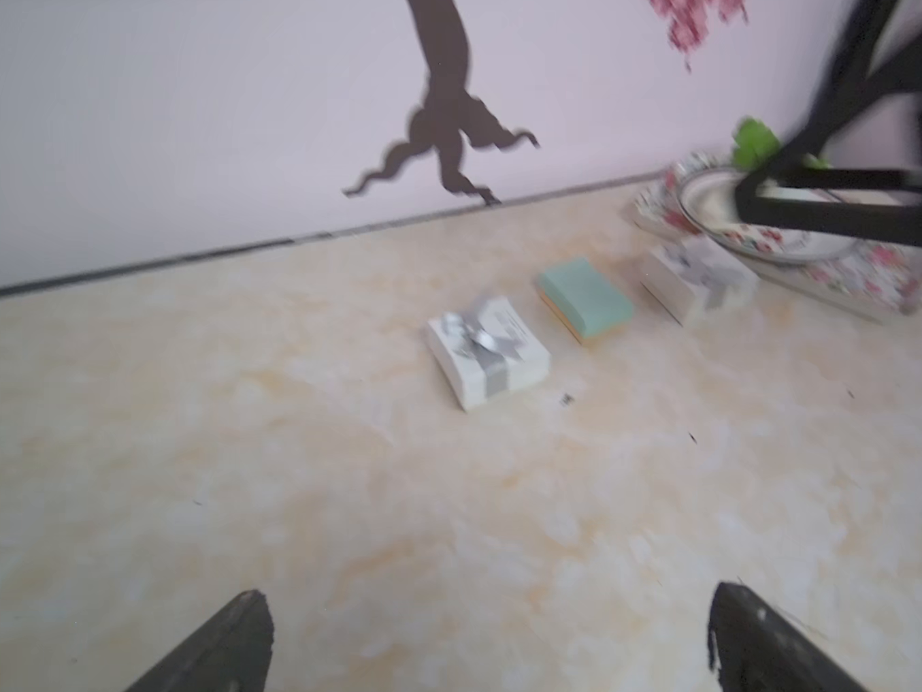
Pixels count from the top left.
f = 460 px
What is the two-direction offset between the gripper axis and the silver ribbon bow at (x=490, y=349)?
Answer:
right by 0.5 cm / down by 7.0 cm
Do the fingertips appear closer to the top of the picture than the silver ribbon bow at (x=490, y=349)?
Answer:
nope
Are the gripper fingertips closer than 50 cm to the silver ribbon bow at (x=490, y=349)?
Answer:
yep
